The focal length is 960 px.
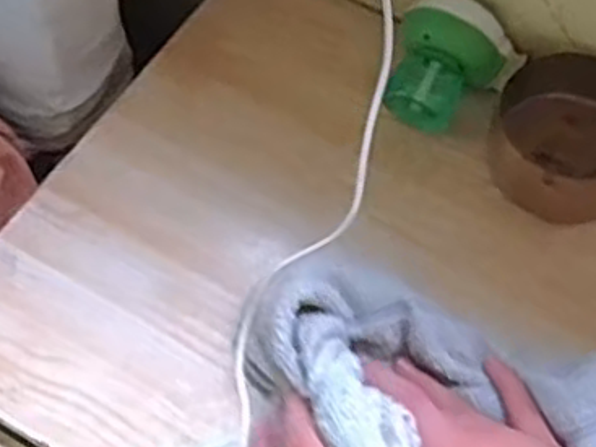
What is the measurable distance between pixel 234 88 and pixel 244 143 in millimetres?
44

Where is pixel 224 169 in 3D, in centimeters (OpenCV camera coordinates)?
(-4.5, -3.4, 61.3)

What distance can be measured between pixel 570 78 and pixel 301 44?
0.600 ft

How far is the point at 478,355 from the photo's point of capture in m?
0.522

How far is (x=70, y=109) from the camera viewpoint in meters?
0.656

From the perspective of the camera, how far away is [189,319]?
563mm

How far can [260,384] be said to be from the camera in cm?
53.1

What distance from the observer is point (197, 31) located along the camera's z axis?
67.5cm

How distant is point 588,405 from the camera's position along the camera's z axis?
0.483 metres

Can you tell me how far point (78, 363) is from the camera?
1.823 feet

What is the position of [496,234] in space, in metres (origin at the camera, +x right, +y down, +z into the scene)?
(0.120, 0.007, 0.571)

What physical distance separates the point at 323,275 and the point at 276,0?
24.1cm

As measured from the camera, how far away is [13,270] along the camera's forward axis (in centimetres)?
58.4

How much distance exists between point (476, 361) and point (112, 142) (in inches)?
10.59

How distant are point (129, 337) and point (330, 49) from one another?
0.231m

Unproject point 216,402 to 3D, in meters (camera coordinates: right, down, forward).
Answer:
(-0.043, 0.098, 0.538)

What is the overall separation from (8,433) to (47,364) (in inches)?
1.62

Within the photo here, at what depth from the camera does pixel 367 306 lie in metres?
0.520
